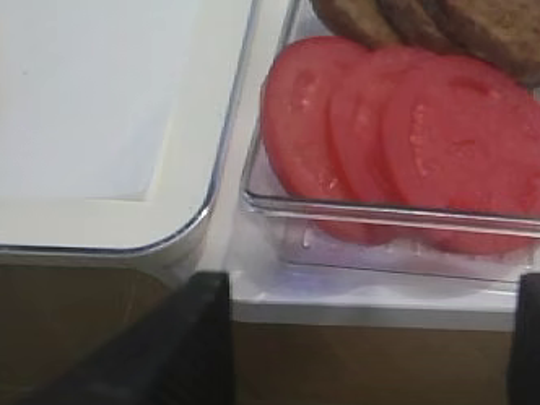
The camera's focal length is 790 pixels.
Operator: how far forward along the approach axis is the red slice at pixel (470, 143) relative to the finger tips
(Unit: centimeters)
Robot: 18.6 cm.
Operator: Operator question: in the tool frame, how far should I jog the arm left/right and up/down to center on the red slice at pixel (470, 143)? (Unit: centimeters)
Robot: Right: 3.9 cm; down: 3.7 cm.
